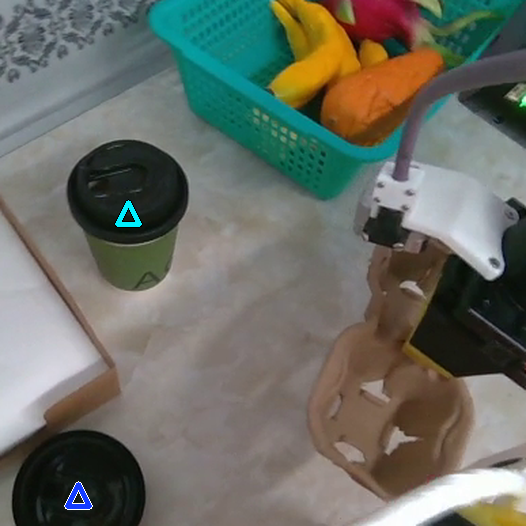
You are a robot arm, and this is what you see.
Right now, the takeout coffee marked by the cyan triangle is 11.8 in from the gripper tips.
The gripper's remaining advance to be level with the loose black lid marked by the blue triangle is 8.6 in.
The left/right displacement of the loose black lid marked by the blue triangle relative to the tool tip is 3.5 in to the left.
